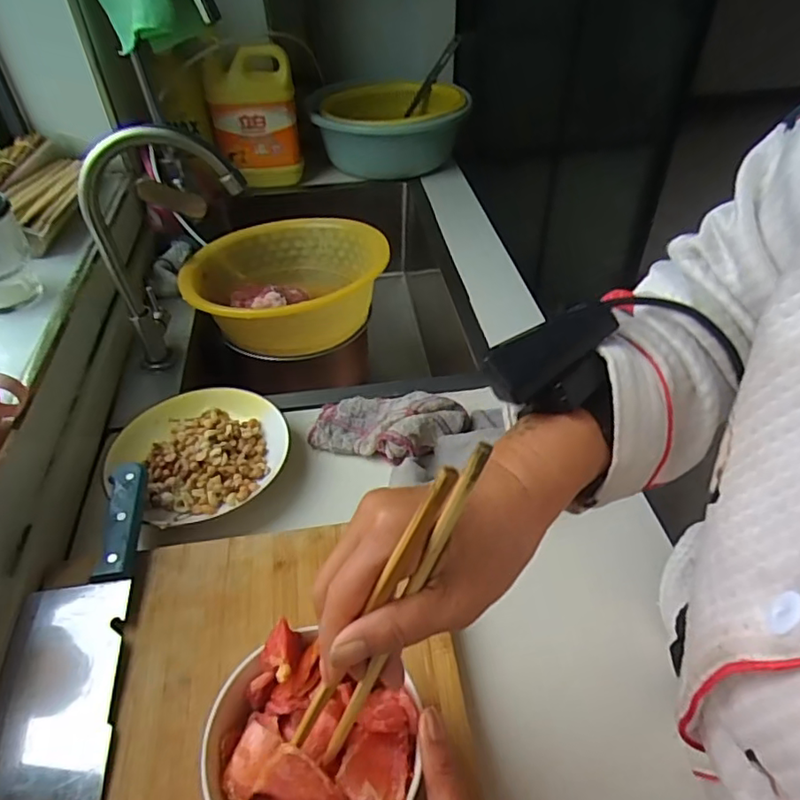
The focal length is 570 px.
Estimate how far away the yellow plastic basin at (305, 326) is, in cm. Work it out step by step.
Opposite edges: (177, 282), (389, 261)
Physical size: about 31.1 cm
Size in the image = sqrt((389 - 177)^2 + (282 - 261)^2) = 213 px
Depth = focal length * physical size / size in the image = 570 * 31.1 / 213 = 83.2 cm
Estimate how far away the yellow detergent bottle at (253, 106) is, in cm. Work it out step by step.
Opposite edges: (243, 45), (266, 187)
Physical size: about 25.0 cm
Size in the image = sqrt((266 - 243)^2 + (187 - 45)^2) = 144 px
Depth = focal length * physical size / size in the image = 570 * 25.0 / 144 = 99.0 cm
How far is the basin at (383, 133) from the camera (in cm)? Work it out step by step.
Opposite edges: (308, 108), (470, 108)
Physical size: about 30.9 cm
Size in the image = 470 - 308 = 162 px
Depth = focal length * physical size / size in the image = 570 * 30.9 / 162 = 108.7 cm
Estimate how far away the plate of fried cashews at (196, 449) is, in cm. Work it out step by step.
Opposite edges: (107, 492), (281, 412)
Physical size: about 19.0 cm
Size in the image = sqrt((281 - 107)^2 + (492 - 412)^2) = 192 px
Depth = focal length * physical size / size in the image = 570 * 19.0 / 192 = 56.4 cm
